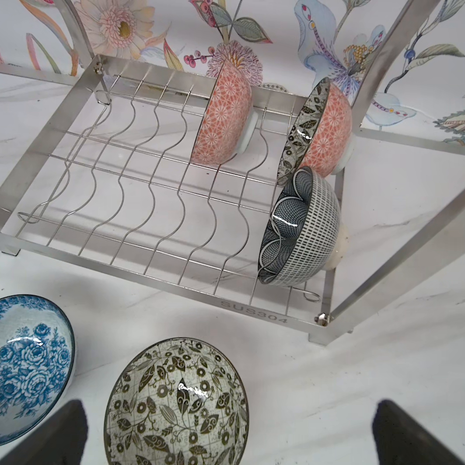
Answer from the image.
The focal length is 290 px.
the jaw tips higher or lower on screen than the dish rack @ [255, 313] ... lower
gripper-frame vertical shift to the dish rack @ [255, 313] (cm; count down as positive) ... 9.0
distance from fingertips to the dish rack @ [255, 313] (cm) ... 18.8
